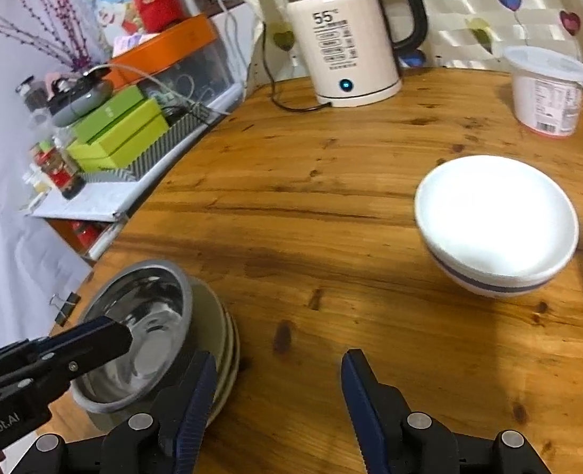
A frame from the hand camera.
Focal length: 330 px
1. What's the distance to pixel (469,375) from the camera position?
Pixel (469,375) is at a depth of 16.8 centimeters.
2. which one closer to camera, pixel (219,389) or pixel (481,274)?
In the depth comparison of pixel (219,389) and pixel (481,274), the closer one is pixel (481,274).
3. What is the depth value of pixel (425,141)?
In camera coordinates, pixel (425,141) has a depth of 34.7 centimeters.
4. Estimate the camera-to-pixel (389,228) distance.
Pixel (389,228) sits 27.5 centimeters from the camera.
